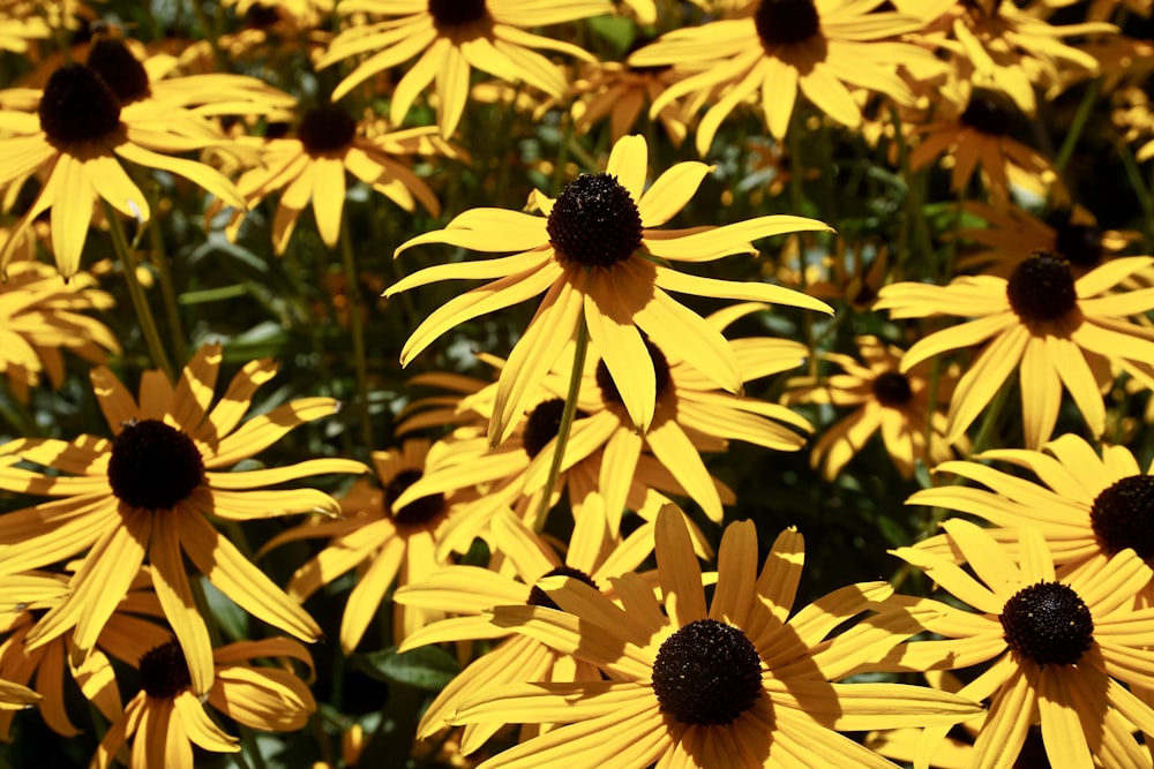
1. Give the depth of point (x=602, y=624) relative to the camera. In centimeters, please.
30.4 cm
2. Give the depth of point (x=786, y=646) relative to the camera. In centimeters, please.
30.1 cm
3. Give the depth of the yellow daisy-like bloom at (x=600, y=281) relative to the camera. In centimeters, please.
32.1 cm
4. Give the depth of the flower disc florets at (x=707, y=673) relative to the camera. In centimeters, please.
28.5 cm
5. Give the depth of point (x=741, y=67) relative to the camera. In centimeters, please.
41.1 cm
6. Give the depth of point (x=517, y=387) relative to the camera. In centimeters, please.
30.4 cm
